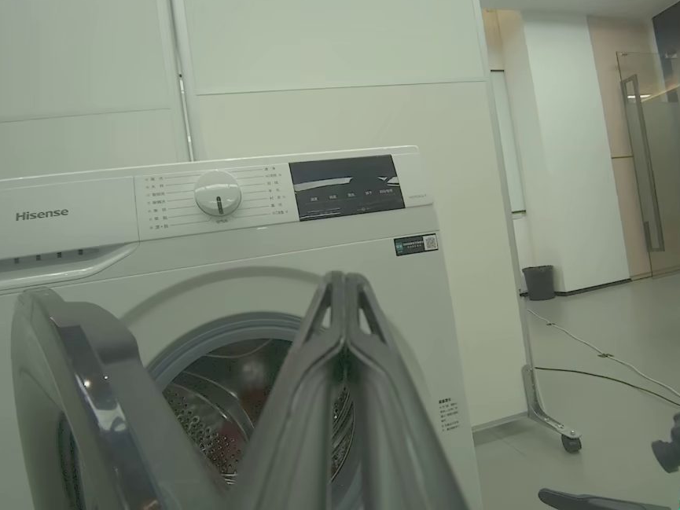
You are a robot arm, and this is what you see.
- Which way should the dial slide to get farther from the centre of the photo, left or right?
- Left.
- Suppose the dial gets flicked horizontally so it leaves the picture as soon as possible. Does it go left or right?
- Left.
